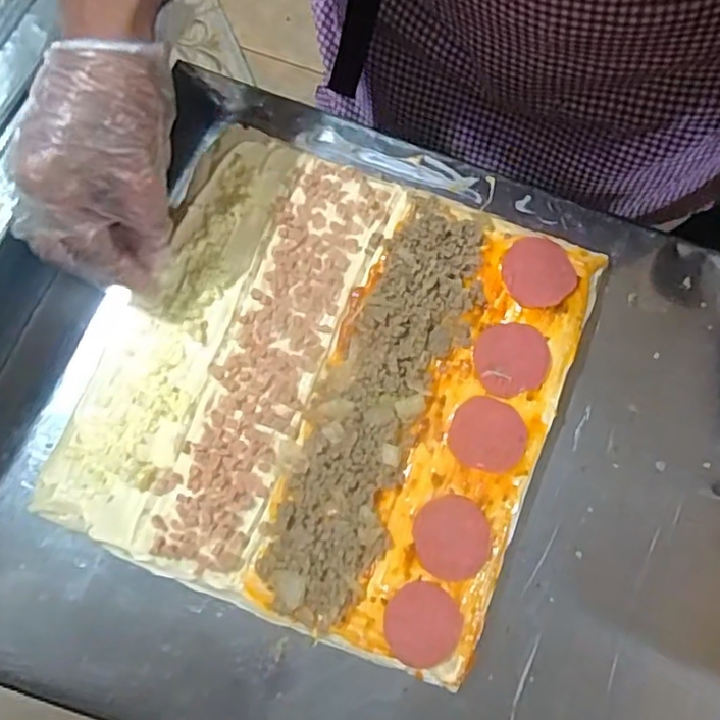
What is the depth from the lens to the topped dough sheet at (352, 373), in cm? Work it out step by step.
Opposite edges: (111, 325), (532, 479)
Actual size across the line of sight ~ 25.4 cm
Apparent size = sqrt((532 - 111)**2 + (479 - 325)**2) = 448 px
Focal length ~ 660 px
Depth = focal length * actual size / apparent size = 660 * 25.4 / 448 = 37.4 cm
